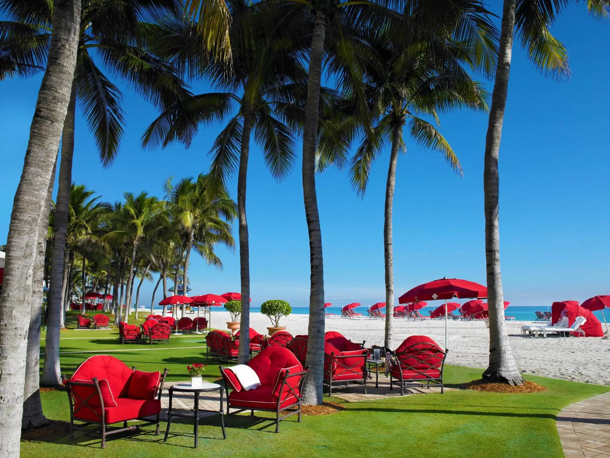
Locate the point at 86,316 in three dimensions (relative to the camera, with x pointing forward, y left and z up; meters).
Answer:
(37.81, 17.94, -7.16)

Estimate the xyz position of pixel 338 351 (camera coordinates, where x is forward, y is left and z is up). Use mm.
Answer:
(9172, -671, -2451)

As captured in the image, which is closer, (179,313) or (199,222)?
(199,222)

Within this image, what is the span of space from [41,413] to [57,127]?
168 inches

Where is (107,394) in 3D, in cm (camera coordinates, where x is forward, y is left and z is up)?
(572, 246, -206)

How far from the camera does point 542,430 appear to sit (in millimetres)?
6160

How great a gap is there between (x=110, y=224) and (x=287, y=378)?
3332 centimetres

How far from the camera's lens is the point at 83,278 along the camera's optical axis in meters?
41.5

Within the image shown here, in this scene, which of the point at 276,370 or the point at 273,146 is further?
the point at 273,146

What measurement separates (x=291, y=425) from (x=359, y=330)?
1017 inches

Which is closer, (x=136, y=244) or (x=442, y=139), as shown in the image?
(x=442, y=139)

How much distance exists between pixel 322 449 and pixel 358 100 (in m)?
7.24

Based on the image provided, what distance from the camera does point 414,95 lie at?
13312 mm

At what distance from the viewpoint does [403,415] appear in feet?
23.3

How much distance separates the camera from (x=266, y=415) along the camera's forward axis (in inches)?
284

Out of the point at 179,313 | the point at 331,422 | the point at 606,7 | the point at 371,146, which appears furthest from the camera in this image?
the point at 179,313

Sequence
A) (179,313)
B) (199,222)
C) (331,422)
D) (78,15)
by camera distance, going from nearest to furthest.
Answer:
(78,15)
(331,422)
(199,222)
(179,313)

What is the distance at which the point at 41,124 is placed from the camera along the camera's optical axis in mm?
4121

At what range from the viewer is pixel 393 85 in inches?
502

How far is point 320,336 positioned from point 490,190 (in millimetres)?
5115

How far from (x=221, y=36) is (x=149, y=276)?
200 feet

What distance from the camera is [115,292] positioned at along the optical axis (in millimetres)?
37562

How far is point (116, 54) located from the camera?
34.2 ft
